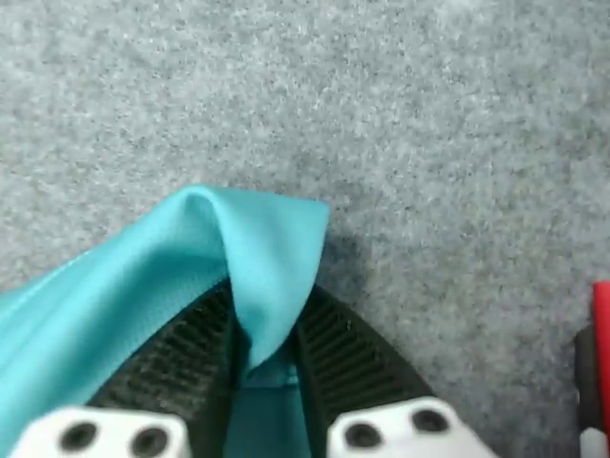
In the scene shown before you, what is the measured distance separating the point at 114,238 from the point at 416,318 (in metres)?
0.089

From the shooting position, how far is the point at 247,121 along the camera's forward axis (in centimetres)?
13.3

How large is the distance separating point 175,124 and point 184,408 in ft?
0.280

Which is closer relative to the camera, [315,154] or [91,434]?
[91,434]

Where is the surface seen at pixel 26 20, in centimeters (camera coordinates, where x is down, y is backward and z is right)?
(-6.6, -13.9, -8.8)

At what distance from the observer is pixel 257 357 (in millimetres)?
113

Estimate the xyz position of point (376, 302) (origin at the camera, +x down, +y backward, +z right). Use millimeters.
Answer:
(23, -128, 23)

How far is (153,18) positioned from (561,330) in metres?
0.155

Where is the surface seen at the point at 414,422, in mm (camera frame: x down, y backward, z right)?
(35, -78, 20)

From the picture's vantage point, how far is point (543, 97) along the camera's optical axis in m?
0.129

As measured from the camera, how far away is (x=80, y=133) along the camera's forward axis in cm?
13.5

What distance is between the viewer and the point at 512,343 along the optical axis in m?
0.126

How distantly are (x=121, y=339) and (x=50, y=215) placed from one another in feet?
0.153

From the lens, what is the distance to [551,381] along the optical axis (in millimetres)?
125

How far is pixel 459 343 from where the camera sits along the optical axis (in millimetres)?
126

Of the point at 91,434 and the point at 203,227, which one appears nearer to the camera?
the point at 91,434

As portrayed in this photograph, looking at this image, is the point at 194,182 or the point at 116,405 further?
the point at 194,182

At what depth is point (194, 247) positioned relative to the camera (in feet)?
0.395

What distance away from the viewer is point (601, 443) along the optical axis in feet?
0.358

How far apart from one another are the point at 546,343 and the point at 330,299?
2.57 inches

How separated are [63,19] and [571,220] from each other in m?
0.168
